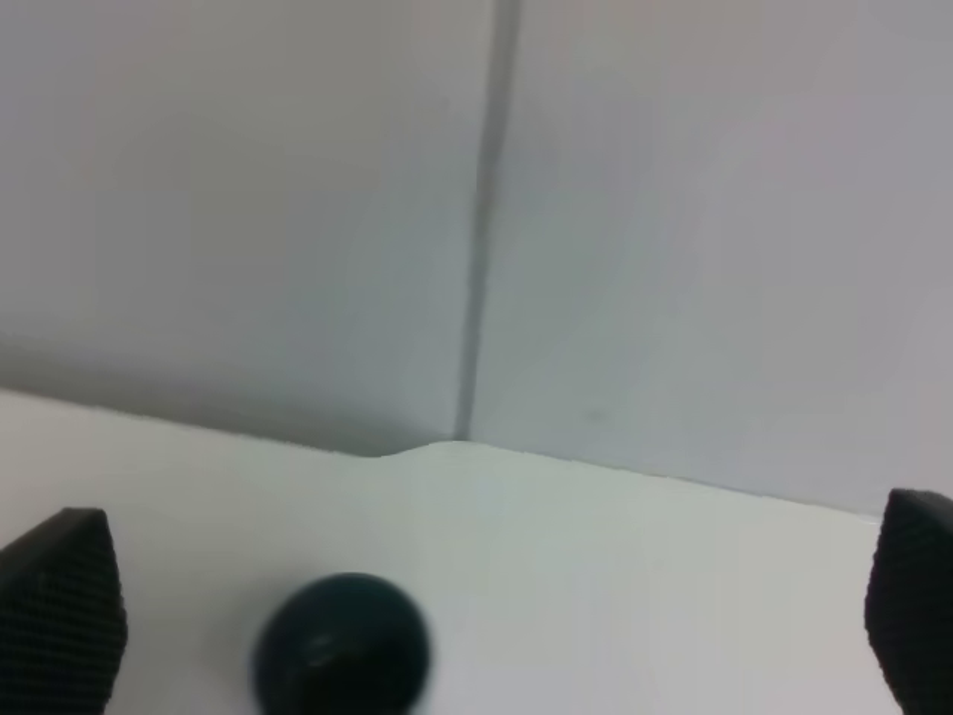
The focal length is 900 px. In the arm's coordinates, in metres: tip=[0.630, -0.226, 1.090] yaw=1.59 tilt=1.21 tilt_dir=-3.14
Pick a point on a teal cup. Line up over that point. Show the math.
Teal cup: pixel (341, 651)
Where the gripper would land: below the picture
Error right in the picture ≈ -0.040 m
Error up in the picture ≈ 0.126 m
Picture right, in the arm's axes = (cos(yaw), sin(yaw)) = (cos(1.59), sin(1.59)) = (-0.019, 1.000)
Picture up, in the arm's axes = (-sin(yaw), cos(yaw)) = (-1.000, -0.019)
Move = error right · picture right + error up · picture up = -0.040 · (-0.019, 1.000) + 0.126 · (-1.000, -0.019) = (-0.125, -0.042) m
Target = tip + move = (0.630, -0.226) + (-0.125, -0.042) = (0.505, -0.268) m
Distance to move = √((-0.125)² + (-0.042)²) = 0.132 m
Lined up to begin with (within 0.02 m)? 0.132 ≥ 0.02, so no
